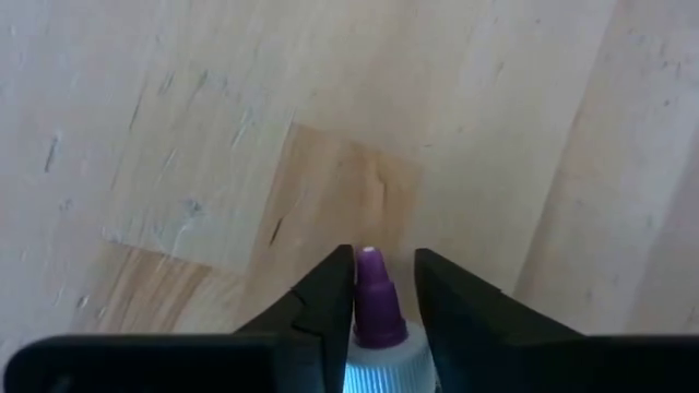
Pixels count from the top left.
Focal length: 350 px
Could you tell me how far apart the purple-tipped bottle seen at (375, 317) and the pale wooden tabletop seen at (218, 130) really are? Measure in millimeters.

68mm.

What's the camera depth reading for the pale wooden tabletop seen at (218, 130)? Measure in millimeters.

101mm.

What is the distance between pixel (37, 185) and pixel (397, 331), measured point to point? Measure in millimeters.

106mm.

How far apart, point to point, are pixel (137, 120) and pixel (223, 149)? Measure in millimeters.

24mm.

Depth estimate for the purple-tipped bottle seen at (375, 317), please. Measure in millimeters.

95mm.

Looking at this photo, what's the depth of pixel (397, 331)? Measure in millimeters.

95mm.

